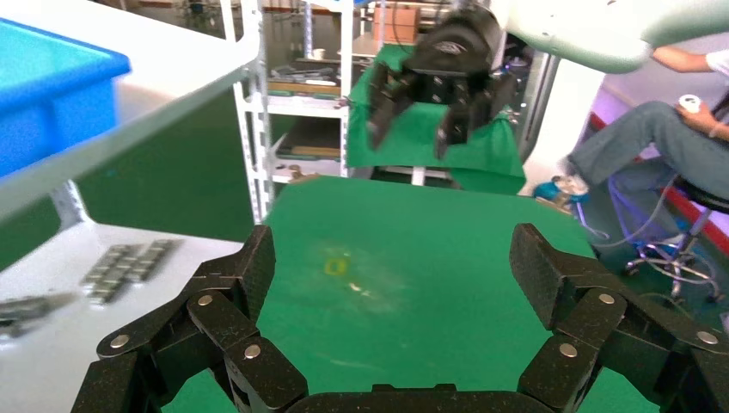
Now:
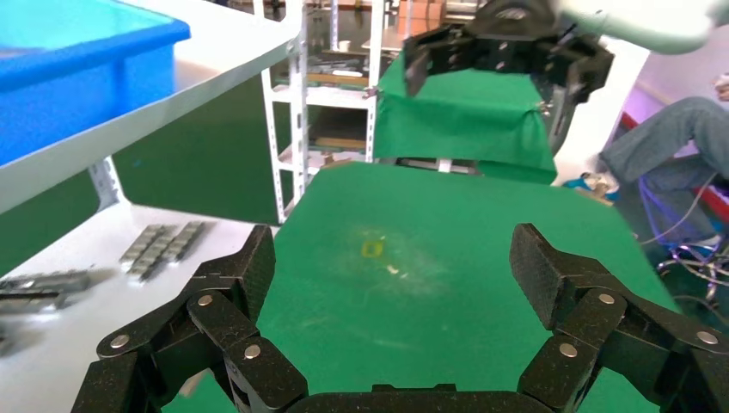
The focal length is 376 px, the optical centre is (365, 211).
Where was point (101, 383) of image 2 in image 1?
on the gripper
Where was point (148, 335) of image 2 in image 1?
on the gripper
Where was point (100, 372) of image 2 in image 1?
on the gripper
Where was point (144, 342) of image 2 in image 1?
on the gripper
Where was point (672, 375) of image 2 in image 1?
on the gripper
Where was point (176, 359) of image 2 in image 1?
on the gripper
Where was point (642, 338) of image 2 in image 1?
on the gripper
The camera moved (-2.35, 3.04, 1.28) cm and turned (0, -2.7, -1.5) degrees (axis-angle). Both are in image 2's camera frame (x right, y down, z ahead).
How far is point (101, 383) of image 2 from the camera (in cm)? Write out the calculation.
Match in image 1: it moves with the camera, so can't triangulate
Depth ~ 7.9 cm
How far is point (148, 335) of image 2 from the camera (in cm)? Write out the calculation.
Match in image 1: it moves with the camera, so can't triangulate
Depth ~ 9.4 cm
